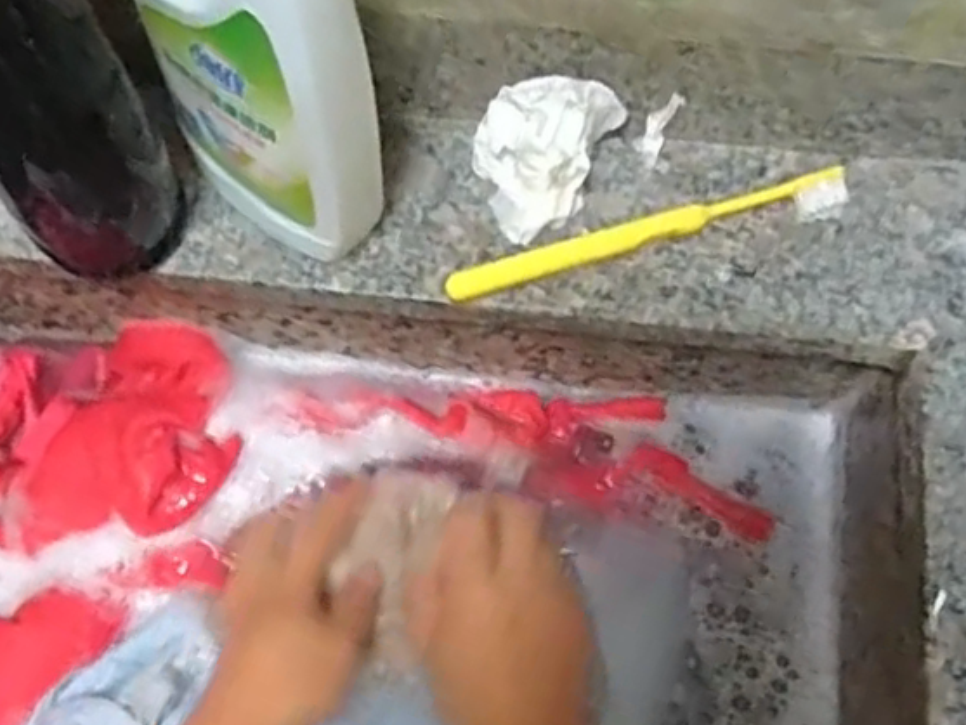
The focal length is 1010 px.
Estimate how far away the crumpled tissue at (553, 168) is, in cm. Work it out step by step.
Edges: (597, 81), (510, 243)
Actual span parallel to the image plane ≈ 7.8 cm
Apparent span = sqrt((597 - 510)^2 + (243 - 81)^2) = 184 px
Distance = focal length * actual span / apparent span = 1010 * 7.8 / 184 = 42.8 cm
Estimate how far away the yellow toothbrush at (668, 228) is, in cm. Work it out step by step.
Edges: (444, 291), (843, 174)
Actual span parallel to the image plane ≈ 17.8 cm
Apparent span = sqrt((843 - 444)^2 + (291 - 174)^2) = 416 px
Distance = focal length * actual span / apparent span = 1010 * 17.8 / 416 = 43.2 cm
